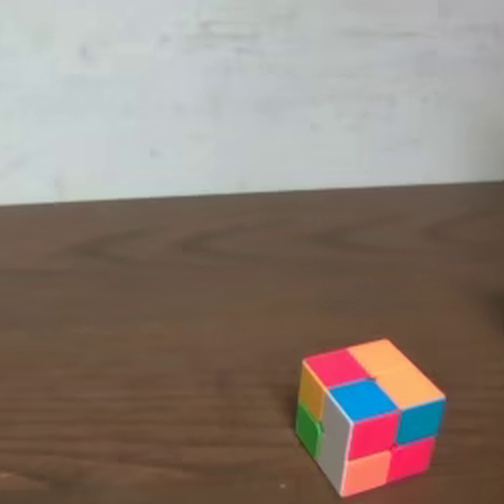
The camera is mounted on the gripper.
From this photo, how wide is the multicoloured cube at x=371, y=405? Answer in a sentence. -> The multicoloured cube at x=371, y=405 is roughly 7.6 cm across.
